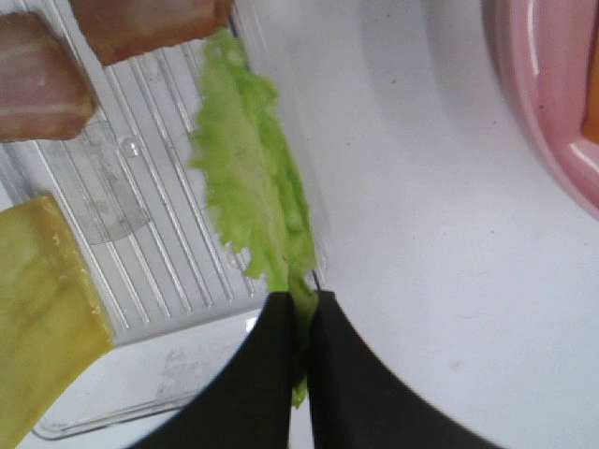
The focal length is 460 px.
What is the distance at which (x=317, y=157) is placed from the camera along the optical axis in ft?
0.675

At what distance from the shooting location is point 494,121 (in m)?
0.201

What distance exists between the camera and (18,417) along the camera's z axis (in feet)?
0.594

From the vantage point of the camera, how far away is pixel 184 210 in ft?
0.697

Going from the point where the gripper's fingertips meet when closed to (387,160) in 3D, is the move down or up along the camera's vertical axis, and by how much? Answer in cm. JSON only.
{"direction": "up", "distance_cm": 5.1}

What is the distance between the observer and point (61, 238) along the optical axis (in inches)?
8.29

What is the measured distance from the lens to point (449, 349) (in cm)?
24.1

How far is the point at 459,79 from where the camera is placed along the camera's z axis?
19.5 centimetres

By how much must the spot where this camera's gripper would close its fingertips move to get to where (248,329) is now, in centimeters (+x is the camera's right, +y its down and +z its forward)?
(-2.5, 3.2, 11.4)

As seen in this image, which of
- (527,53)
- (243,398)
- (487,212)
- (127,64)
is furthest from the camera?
(487,212)

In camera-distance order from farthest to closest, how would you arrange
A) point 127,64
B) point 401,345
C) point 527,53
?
point 401,345
point 127,64
point 527,53

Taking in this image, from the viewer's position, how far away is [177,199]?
211 mm

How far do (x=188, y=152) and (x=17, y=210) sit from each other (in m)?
0.076

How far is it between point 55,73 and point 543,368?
27.1cm

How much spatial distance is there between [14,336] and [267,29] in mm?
160

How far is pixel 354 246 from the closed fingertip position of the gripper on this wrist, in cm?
10.4

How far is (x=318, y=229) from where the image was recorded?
0.218 metres

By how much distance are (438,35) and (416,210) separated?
77mm

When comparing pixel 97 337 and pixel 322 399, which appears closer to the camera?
pixel 322 399

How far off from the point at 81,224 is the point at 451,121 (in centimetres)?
17.2

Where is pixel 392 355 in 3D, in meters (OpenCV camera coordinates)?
(0.049, 0.079, 0.242)

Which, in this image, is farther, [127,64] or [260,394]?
[127,64]

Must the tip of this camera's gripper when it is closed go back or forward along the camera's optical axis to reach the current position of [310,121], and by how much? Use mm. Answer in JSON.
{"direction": "forward", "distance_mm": 79}

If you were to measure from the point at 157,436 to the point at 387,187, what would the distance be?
0.541 feet

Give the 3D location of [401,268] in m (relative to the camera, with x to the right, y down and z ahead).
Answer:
(0.051, 0.032, 0.225)

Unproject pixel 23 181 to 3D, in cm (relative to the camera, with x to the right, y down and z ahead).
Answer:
(-12.1, -1.0, 20.7)

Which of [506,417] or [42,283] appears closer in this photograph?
[42,283]
